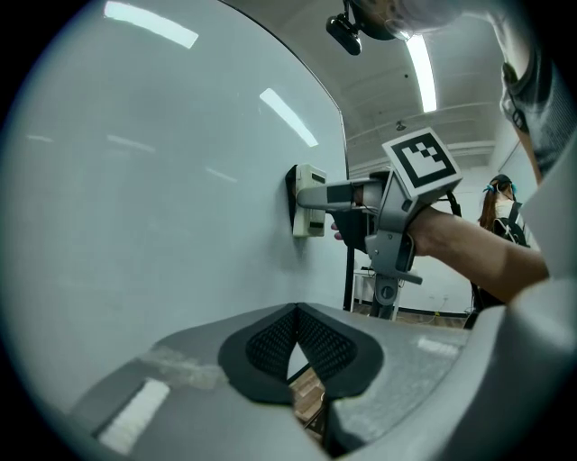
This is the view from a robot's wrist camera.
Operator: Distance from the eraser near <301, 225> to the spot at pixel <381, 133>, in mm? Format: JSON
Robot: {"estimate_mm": 2817}
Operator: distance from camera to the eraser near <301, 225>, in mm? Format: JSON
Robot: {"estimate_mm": 193}
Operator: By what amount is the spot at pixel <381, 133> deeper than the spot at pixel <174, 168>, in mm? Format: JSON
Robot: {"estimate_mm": 1684}
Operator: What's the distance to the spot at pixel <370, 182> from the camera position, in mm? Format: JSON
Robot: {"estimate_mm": 130}
